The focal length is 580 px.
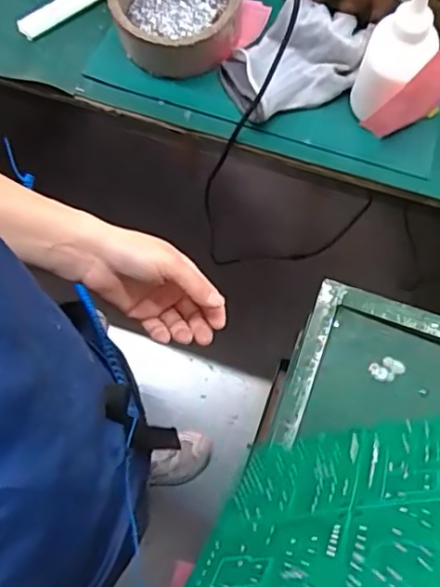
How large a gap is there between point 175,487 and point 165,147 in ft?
2.433

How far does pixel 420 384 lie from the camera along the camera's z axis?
0.547 metres

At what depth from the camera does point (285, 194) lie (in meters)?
1.303

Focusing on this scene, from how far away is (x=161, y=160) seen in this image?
1355 mm

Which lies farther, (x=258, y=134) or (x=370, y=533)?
(x=258, y=134)

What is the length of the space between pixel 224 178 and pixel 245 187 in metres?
0.051

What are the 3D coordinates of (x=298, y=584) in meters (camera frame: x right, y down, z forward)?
(0.040, 0.148, 0.299)

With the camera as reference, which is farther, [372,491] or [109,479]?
[109,479]

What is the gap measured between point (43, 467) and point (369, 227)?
109.5 centimetres

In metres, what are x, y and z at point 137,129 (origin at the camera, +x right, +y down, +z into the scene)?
(-0.190, -0.383, 1.374)

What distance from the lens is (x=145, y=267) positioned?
0.422 m

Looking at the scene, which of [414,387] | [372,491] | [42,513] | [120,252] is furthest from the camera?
[414,387]

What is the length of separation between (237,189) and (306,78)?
758 millimetres

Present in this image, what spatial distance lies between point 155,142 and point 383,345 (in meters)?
0.951

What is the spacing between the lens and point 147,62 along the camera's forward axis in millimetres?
582

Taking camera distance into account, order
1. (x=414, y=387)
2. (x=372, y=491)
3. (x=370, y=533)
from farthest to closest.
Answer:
(x=414, y=387), (x=372, y=491), (x=370, y=533)

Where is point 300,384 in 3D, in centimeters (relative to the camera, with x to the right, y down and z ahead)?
(7.4, 8.4, 53.4)

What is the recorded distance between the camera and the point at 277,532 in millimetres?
345

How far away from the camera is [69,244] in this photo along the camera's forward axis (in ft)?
1.393

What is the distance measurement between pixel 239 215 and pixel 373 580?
107.6 cm

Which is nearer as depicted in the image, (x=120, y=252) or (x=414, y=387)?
(x=120, y=252)

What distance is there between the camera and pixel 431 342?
0.552m

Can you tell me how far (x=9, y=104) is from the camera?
139.1cm
